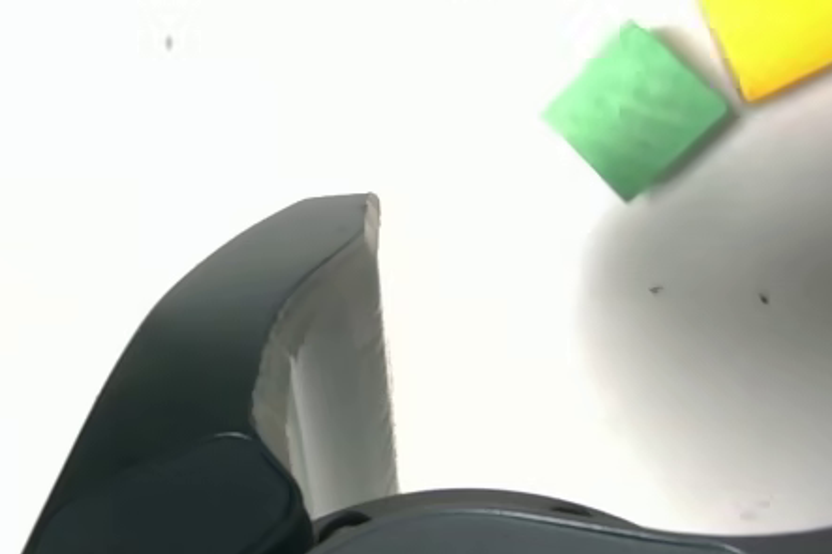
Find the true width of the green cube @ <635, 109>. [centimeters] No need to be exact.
4 centimeters.
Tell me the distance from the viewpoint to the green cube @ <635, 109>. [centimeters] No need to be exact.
22 centimeters.
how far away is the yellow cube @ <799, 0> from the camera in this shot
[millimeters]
200 millimeters.
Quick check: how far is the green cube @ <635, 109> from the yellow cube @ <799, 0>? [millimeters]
50 millimeters.
